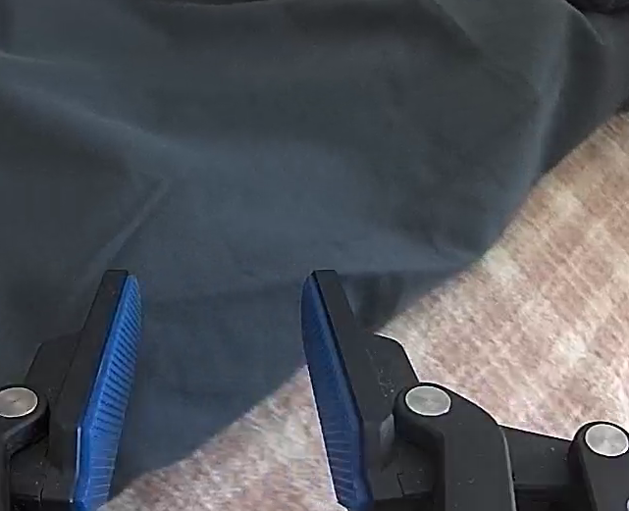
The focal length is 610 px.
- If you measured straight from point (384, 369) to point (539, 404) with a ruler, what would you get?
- about 10.6 cm
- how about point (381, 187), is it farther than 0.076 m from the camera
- yes
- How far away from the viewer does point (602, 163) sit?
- about 23.2 cm
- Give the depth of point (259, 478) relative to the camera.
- about 14.8 cm
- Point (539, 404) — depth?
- about 17.4 cm
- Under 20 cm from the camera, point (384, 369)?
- yes
